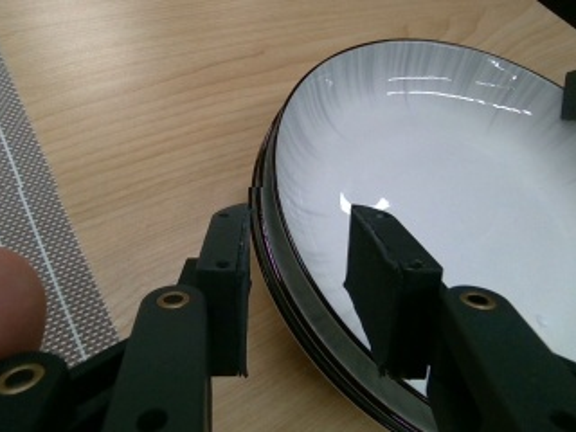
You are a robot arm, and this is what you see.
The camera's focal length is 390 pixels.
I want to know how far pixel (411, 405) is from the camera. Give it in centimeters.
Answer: 8.9 cm
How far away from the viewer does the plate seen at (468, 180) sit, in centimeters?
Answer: 20.4 cm
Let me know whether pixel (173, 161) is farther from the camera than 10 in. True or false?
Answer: False
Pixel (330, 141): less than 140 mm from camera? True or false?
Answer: False
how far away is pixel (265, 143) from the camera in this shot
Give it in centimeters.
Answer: 14.2 cm
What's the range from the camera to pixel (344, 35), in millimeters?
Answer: 280 mm
